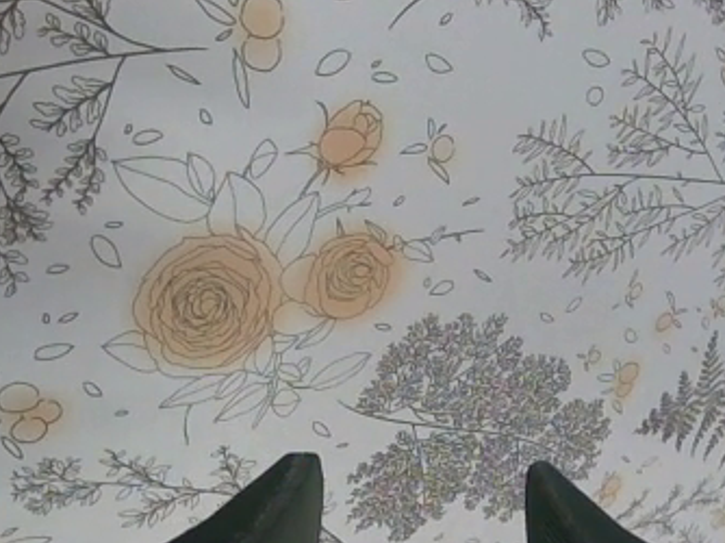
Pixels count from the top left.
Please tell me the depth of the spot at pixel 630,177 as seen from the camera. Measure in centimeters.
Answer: 28.2 cm.
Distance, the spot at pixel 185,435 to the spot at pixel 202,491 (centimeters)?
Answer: 2.2 cm.
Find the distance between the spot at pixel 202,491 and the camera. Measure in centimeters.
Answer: 24.7 cm.
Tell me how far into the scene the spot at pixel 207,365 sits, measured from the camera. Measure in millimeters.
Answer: 231 mm.
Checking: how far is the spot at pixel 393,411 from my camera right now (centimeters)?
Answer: 27.2 cm.
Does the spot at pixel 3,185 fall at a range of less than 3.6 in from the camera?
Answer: No.
